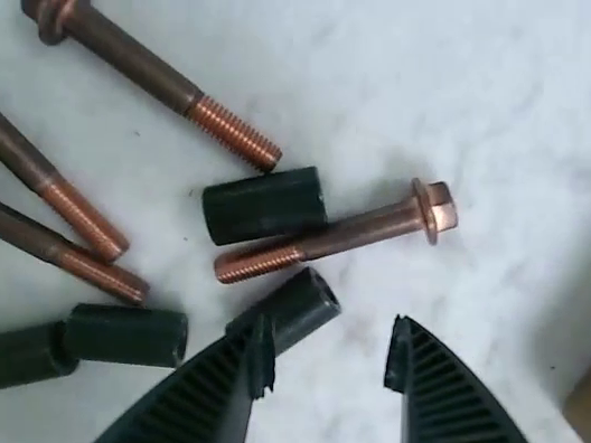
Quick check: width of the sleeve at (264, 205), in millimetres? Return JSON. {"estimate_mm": 16}
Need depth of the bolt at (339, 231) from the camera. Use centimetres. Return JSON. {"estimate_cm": 14.0}
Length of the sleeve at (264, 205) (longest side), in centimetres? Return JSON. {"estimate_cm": 3.2}
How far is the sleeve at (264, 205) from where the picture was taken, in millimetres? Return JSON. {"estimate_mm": 133}
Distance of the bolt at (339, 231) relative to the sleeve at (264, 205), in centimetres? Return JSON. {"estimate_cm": 2.2}
